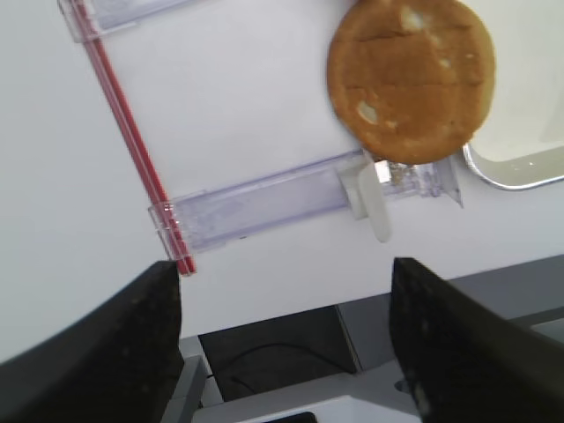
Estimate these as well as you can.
pixel (122, 298) depth value (inches): 3.7
direct distance pixel (37, 14)–pixel (320, 302) (inches): 9.7
sensor-to-pixel (417, 397) distance (inches): 4.0
